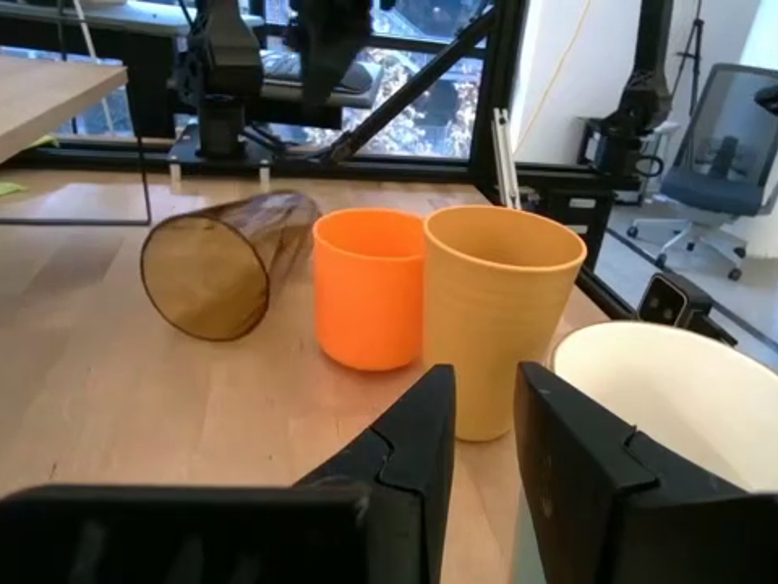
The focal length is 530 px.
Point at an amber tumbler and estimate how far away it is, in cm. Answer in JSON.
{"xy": [224, 252], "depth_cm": 35.6}
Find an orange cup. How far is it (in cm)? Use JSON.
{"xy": [367, 237], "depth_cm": 37.6}
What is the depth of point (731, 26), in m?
2.97
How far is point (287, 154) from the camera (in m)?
0.71
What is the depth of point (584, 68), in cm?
310.1
